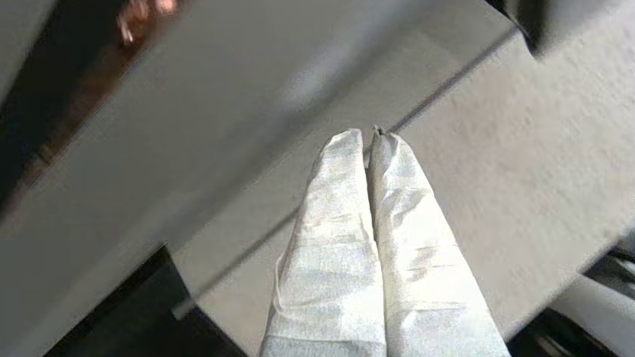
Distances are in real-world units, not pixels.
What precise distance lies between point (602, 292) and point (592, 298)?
21 mm

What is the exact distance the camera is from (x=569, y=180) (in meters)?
0.329

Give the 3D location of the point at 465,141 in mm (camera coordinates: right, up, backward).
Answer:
(103, 26, -344)

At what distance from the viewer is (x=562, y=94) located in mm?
320

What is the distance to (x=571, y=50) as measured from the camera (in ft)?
1.044

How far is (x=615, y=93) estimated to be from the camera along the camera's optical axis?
1.042ft

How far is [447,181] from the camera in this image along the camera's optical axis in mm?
353

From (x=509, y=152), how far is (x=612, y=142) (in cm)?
6.4

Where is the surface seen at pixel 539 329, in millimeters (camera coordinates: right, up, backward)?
(431, -295, -953)

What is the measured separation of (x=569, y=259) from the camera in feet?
1.120

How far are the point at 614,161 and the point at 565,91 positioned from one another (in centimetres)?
5.7

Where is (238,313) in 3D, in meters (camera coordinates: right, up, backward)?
(-0.069, -0.118, -0.428)

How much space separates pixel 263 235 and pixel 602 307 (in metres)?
0.751

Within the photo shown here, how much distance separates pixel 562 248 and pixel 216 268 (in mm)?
272

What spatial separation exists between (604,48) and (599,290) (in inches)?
27.76

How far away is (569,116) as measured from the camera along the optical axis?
321 mm

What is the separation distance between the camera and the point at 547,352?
3.128ft

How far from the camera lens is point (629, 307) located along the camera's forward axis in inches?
33.94
